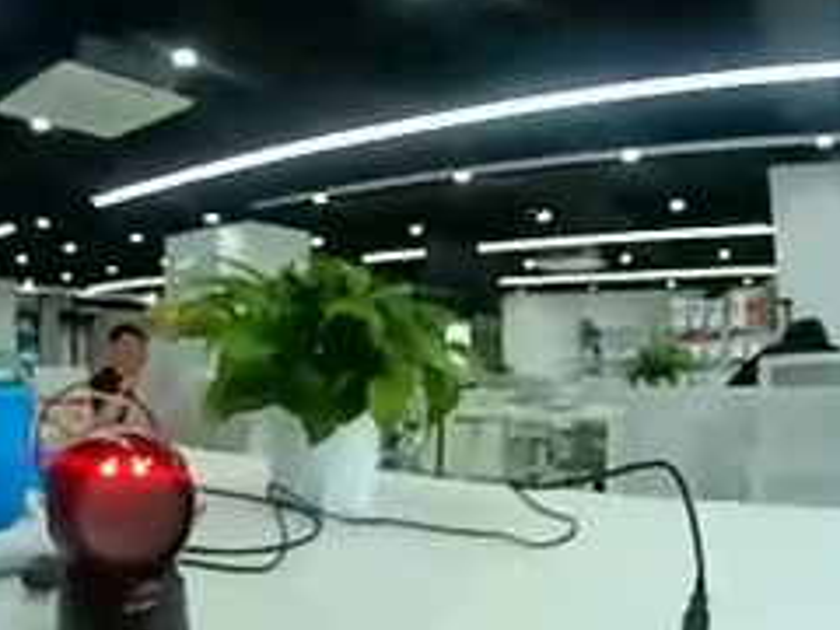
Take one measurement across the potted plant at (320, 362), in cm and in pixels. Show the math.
Actual span ≈ 25.7 cm
Endpoints: (252, 424), (405, 286)
Span in the image = √((405 - 252)² + (424 - 286)²) = 206 px
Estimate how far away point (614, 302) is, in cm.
487.7
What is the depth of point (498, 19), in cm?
340.3
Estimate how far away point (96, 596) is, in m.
0.377
